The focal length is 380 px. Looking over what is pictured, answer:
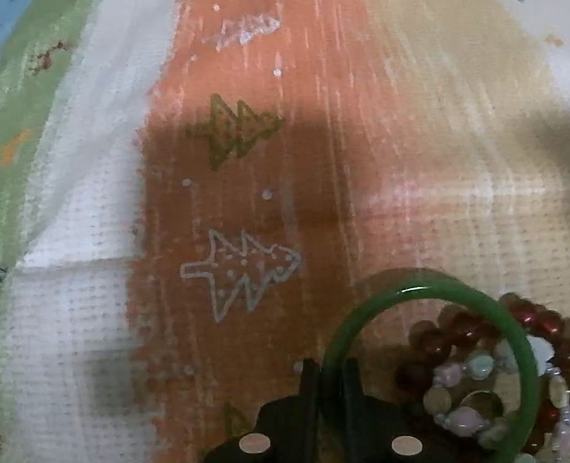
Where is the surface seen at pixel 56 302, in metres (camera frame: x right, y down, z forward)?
(-0.096, 0.026, 0.137)

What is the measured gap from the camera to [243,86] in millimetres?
172

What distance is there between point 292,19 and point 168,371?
18.4 centimetres

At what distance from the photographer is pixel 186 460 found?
11.0cm

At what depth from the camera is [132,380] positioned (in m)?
0.122

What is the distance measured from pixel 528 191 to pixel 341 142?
0.271 ft

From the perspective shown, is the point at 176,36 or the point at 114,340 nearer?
the point at 114,340

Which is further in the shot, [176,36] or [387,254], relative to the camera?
[176,36]

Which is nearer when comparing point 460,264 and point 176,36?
point 460,264

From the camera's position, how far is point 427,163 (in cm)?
14.7

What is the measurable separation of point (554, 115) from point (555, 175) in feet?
0.132

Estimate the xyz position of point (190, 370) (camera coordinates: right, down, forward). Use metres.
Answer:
(-0.033, 0.047, 0.123)

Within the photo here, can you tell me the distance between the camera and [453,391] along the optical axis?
0.113 meters

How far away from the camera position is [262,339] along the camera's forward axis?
12.6 centimetres

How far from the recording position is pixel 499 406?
0.359 feet

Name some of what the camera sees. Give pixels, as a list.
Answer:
- green bangle [526,360]

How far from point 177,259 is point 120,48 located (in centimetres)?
14.9

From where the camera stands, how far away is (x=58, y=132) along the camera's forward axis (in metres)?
0.177
